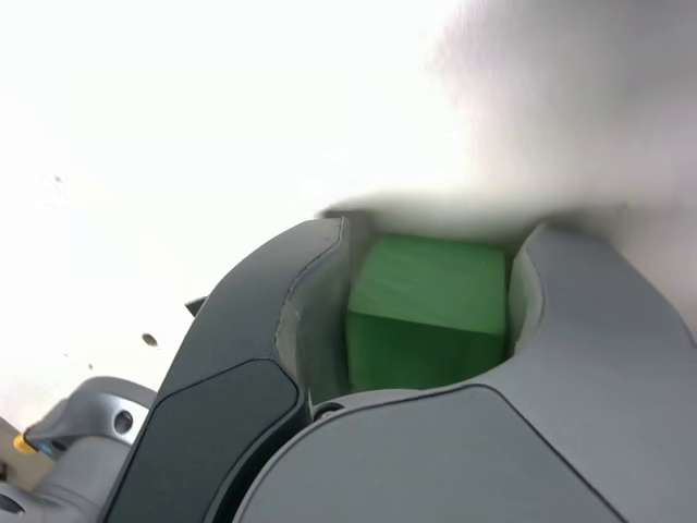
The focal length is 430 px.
- Point to a green cube, then give the depth in metres.
= x=429, y=309, 0.106 m
- Give the depth of the spot at x=585, y=463 relative to the camera. Report lengths in metres.
= 0.051
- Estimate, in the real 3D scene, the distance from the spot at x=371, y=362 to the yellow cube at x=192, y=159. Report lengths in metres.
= not in frame
